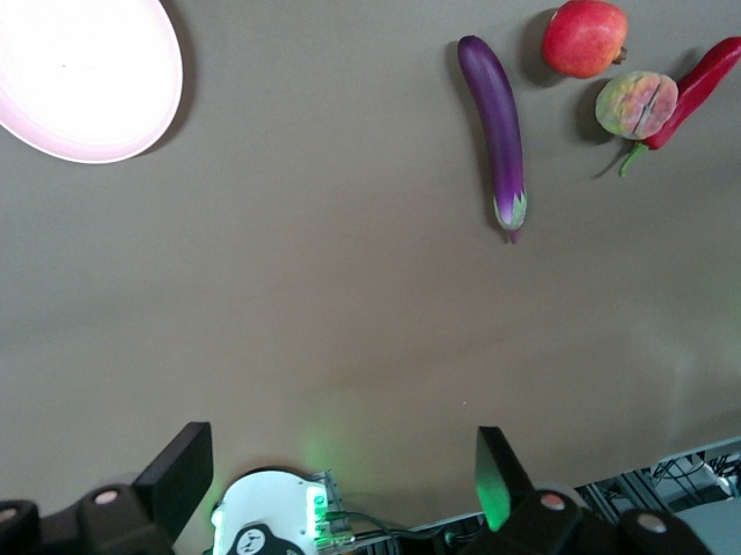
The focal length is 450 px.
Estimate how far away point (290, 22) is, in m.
0.454
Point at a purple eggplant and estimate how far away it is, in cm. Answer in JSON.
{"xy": [497, 126], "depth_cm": 49.9}
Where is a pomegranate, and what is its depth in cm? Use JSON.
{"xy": [585, 38], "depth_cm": 44.0}
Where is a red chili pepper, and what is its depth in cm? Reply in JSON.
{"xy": [697, 89], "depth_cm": 49.8}
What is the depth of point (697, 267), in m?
0.662
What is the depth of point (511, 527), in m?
0.092
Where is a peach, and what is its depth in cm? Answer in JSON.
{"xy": [635, 103], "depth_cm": 48.0}
